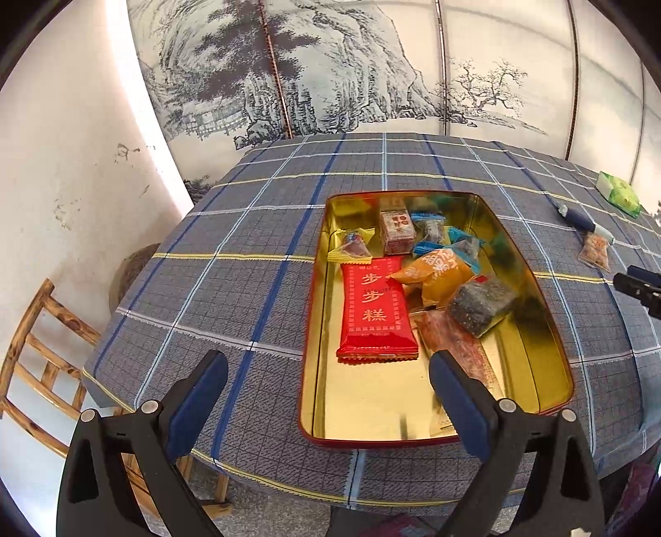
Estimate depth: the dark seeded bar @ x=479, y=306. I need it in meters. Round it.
0.16
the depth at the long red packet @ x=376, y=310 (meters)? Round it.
0.20
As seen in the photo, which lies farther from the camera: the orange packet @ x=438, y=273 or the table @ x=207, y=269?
table
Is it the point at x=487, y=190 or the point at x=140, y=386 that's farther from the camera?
point at x=487, y=190
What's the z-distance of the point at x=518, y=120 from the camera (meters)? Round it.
0.52
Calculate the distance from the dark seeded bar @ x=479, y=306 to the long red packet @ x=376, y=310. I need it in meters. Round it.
0.08
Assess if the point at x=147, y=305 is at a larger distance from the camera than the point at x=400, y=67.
No.
